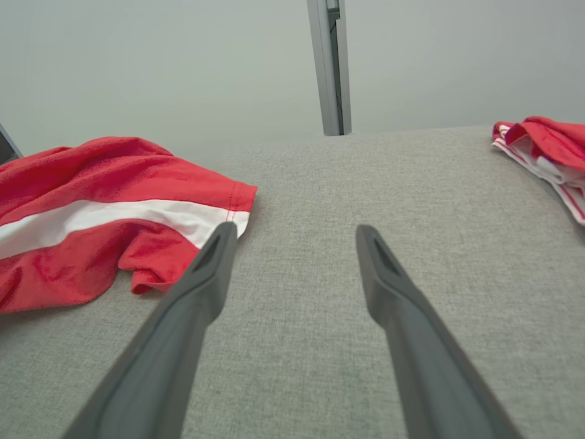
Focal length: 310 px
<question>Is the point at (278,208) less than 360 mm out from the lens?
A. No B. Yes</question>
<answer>B.</answer>
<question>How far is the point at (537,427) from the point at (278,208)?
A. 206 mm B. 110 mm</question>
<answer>A.</answer>
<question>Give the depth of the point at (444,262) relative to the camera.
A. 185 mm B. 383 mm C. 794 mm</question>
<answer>A.</answer>
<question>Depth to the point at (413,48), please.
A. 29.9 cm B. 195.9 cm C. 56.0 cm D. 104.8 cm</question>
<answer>C.</answer>
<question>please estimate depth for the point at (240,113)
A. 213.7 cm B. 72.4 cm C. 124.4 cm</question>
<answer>B.</answer>
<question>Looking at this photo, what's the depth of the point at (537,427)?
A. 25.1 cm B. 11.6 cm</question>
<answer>B.</answer>
